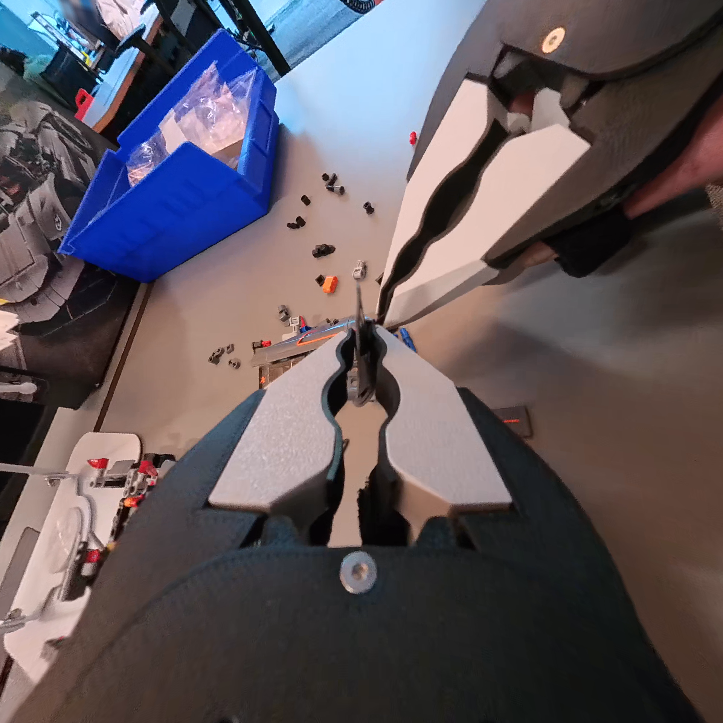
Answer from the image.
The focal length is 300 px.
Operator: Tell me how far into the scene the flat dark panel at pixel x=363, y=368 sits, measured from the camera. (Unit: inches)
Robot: Roughly 5.5 inches
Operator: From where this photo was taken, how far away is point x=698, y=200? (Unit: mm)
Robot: Roughly 154 millimetres
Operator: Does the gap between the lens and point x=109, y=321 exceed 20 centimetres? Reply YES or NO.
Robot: YES
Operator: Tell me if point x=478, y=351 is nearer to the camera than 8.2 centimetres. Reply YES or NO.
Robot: NO
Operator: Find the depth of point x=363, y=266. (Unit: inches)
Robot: Roughly 9.8 inches
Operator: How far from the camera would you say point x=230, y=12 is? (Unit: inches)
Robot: Roughly 106.3 inches
